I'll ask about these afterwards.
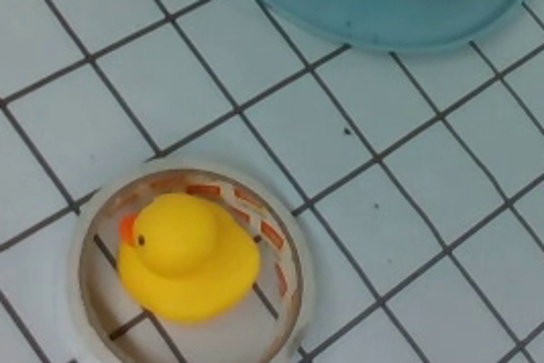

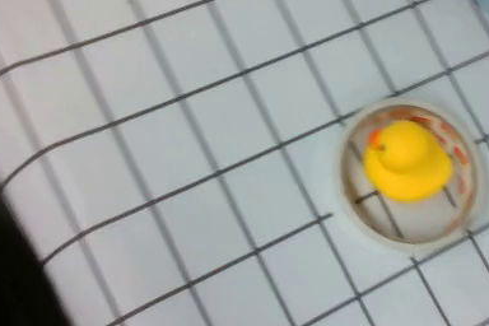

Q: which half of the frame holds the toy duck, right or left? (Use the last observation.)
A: right
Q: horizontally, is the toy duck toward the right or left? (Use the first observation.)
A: left
